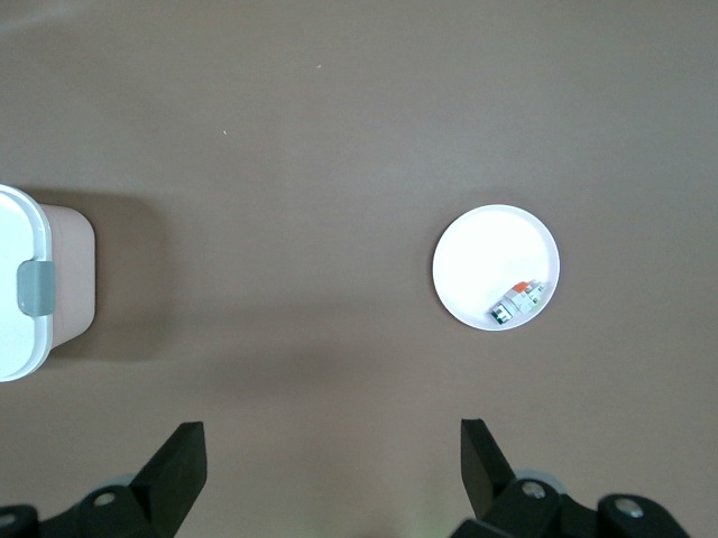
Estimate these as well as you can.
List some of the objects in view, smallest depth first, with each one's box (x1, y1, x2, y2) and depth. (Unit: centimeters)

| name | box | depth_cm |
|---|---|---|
| white plastic container | [0, 185, 95, 382] | 51.0 |
| white round plate | [433, 205, 560, 331] | 64.2 |

